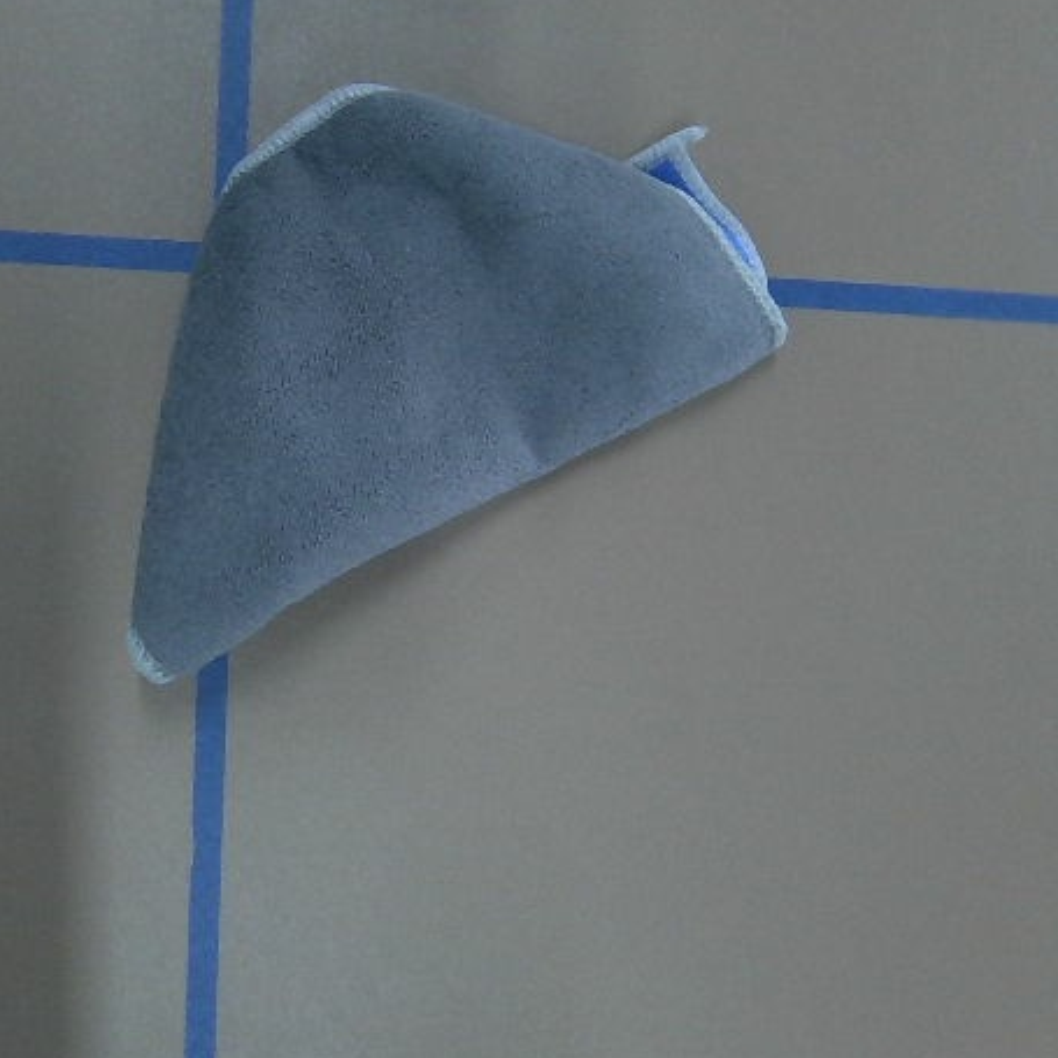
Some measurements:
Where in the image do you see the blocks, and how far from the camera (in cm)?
Not in this picture.
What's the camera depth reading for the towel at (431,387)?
About 34.8 centimeters.
